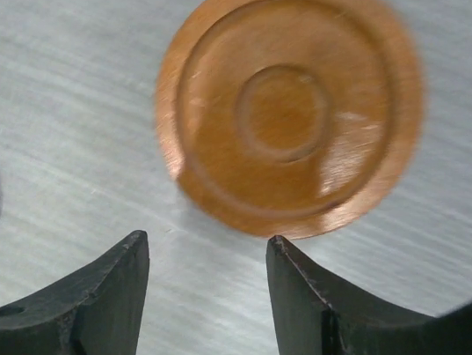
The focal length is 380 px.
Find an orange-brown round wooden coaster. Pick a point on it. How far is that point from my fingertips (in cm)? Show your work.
Where the fingertips would meet: at (206, 242), depth ~ 14.9 cm
Orange-brown round wooden coaster: at (289, 96), depth ~ 16.0 cm
Forward = object depth - fingertip depth = 16.0 - 14.9 = 1.1 cm
Right of the fingertips ~ 3.5 cm
Down from the fingertips ~ -6.0 cm
Total distance = sqrt(forward**2 + right**2 + down**2) = sqrt(1.1**2 + 3.5**2 + (-6.0)**2) = 7.0 cm
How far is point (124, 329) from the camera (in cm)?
11.0
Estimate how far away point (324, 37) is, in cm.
14.9
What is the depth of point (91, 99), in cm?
17.7
